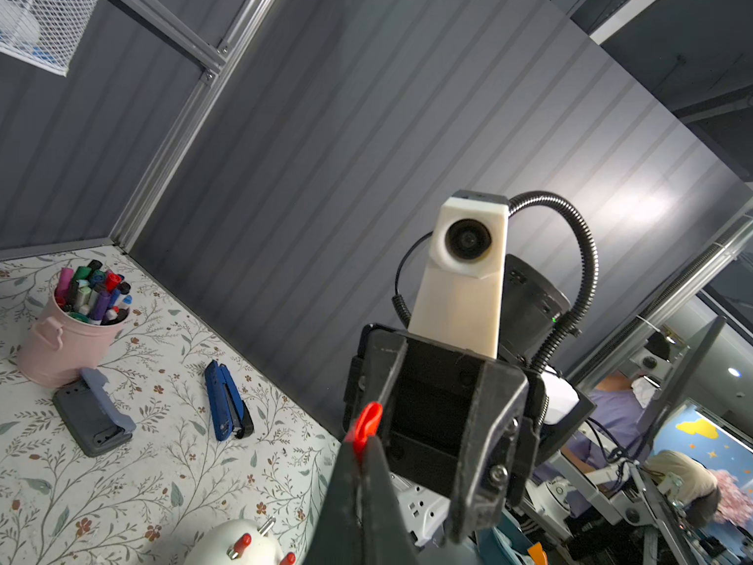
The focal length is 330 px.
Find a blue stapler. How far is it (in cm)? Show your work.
Location: (228, 407)
Endpoints: (221, 364), (235, 437)
Span in the image = √((235 - 221)² + (437 - 364)²) = 74 px
Real span ≈ 13.6 cm
Distance = focal length · real span / span in the image = 330 · 13.6 / 74 = 60.6 cm
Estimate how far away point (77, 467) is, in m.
0.409
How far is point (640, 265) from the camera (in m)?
0.694
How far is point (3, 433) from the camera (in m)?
0.387
